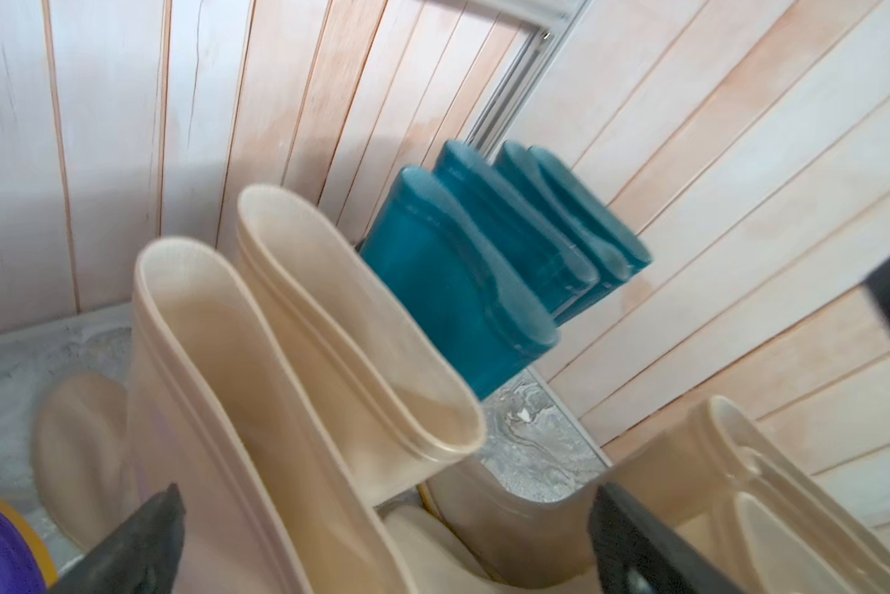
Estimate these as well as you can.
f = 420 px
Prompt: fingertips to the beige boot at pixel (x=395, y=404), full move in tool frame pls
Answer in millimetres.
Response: 3 right, 43 down and 74 forward

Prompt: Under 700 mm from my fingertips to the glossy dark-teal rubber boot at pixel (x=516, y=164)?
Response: yes

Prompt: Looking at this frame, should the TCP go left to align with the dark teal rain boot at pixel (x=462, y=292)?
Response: no

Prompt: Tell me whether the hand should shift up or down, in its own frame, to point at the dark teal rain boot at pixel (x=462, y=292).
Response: down

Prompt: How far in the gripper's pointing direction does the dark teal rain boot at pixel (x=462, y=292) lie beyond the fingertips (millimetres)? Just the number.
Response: 183

